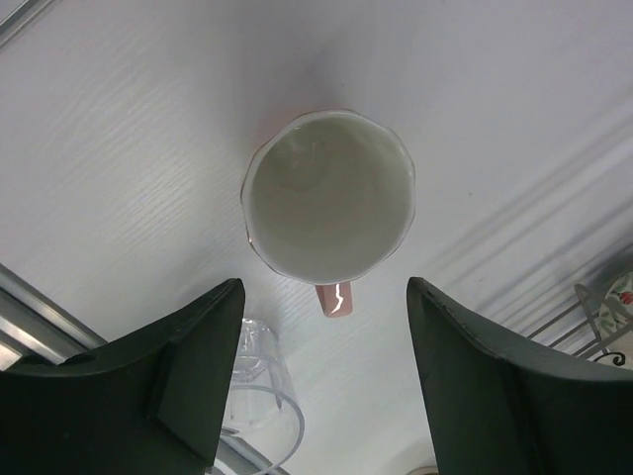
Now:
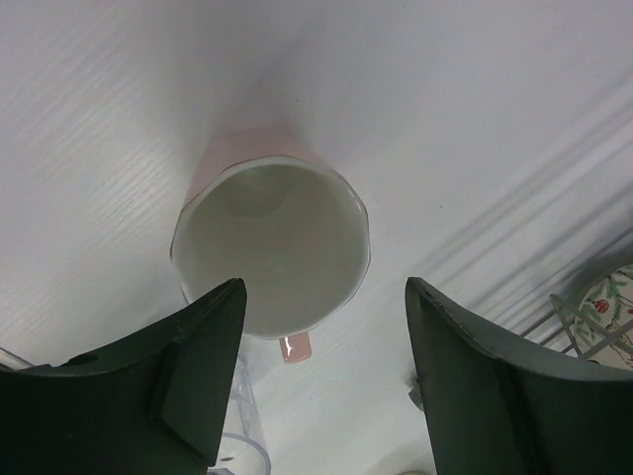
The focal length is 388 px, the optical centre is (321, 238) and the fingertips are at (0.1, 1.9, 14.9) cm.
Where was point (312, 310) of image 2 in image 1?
[355, 263]
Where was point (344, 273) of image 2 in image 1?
[388, 226]
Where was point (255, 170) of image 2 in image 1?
[310, 132]
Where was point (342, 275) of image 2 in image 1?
[386, 228]
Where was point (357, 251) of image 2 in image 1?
[402, 204]
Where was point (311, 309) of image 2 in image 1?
[354, 262]
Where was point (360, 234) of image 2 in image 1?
[406, 187]
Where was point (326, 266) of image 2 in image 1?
[370, 223]
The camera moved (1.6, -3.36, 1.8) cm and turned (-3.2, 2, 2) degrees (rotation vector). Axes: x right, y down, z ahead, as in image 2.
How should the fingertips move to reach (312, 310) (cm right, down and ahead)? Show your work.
In image 1: (355, 263)
Lens distortion: small
Corrected for the turn = (355, 263) rotated by (3.2, -2, -2) degrees = (342, 240)
Shift in y = 240 − 310 = -70 px
Pixels from centre = 240 − 238 = 2 px
Depth = (focal length × move down − pixels from centre × move ahead) ÷ shift = (388 × (-3.36) − 2 × 1.8) ÷ (-70) = (-1303.68 − 3.6) ÷ (-70) = -1307.28 ÷ (-70) = 18.7 cm
Right of the camera = (x − centre x) × depth ÷ focal length = (312 − 321) × 18.7 ÷ 388 = -0.4 cm
Down from the camera = (y − centre y) × depth ÷ focal length = (310 − 238) × 18.7 ÷ 388 = 3.5 cm
Offset = (right, down, depth) − fingertips = (-0.4, 3.5, 18.7) − (0.1, 1.9, 14.9) = (-0.5, 1.6, 3.8) cm
If I closed now, would that point be between the fingertips? no
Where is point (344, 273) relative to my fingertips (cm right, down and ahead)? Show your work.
In image 1: (388, 226)
Lens distortion: small
Corrected for the turn = (388, 226) rotated by (3.2, -2, -2) degrees = (374, 202)
Shift in y = 202 − 273 = -71 px
Pixels from centre = 202 − 238 = -36 px
Depth = (focal length × move down − pixels from centre × move ahead) ÷ shift = (388 × (-3.36) − (-36) × 1.8) ÷ (-71) = (-1303.68 − (-64.8)) ÷ (-71) = -1238.88 ÷ (-71) = 17.4 cm
Right of the camera = (x − centre x) × depth ÷ focal length = (344 − 321) × 17.4 ÷ 388 = 1.0 cm
Down from the camera = (y − centre y) × depth ÷ focal length = (273 − 238) × 17.4 ÷ 388 = 1.6 cm
Offset = (right, down, depth) − fingertips = (1.0, 1.6, 17.4) − (0.1, 1.9, 14.9) = (0.9, -0.3, 2.5) cm
If I closed now, would that point be between the fingertips? no
